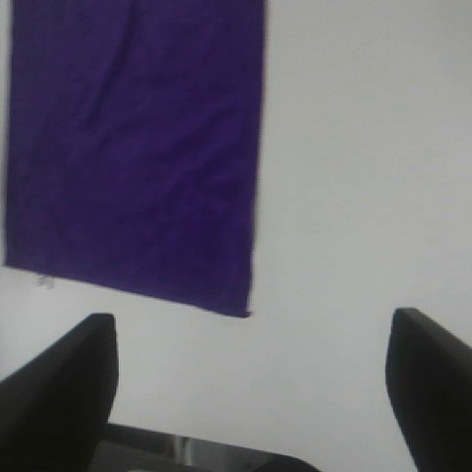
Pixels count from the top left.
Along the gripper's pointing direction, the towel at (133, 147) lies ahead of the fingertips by 32.1cm.
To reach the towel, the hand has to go left.
